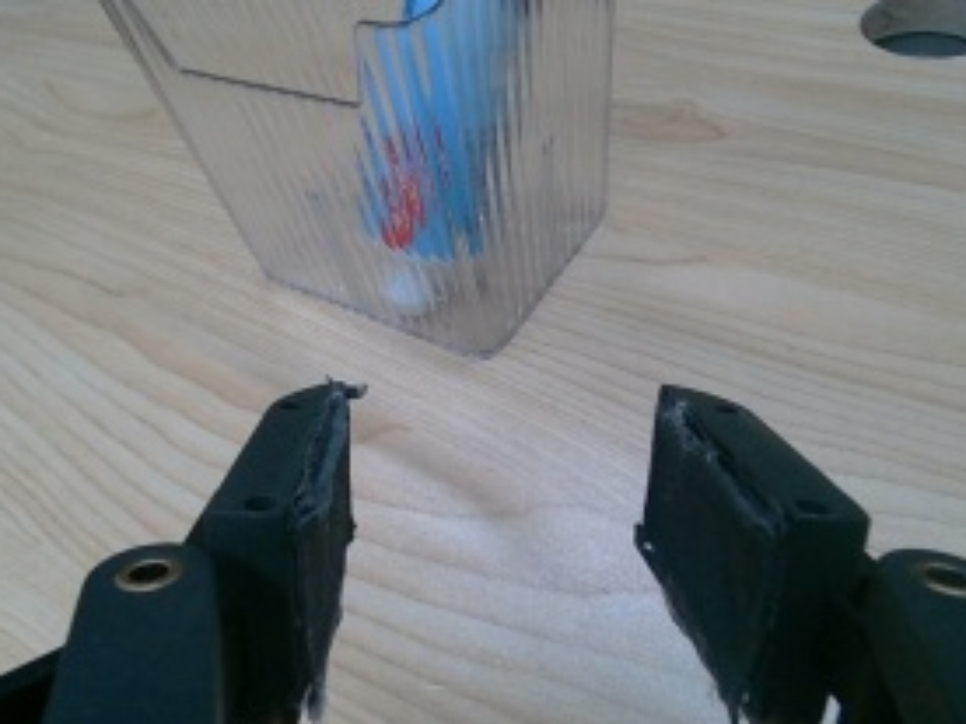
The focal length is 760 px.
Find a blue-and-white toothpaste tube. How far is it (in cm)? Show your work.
Location: (432, 75)
Opposite edges: (365, 113), (490, 133)
Span in pixels = √((490 - 365)² + (133 - 113)²) = 127 px
Real span ≈ 2.8 cm
Depth = focal length × real span / span in pixels = 760 × 2.8 / 127 = 16.8 cm
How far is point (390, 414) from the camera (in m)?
0.23
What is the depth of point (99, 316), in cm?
28.0
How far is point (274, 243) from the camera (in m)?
0.25
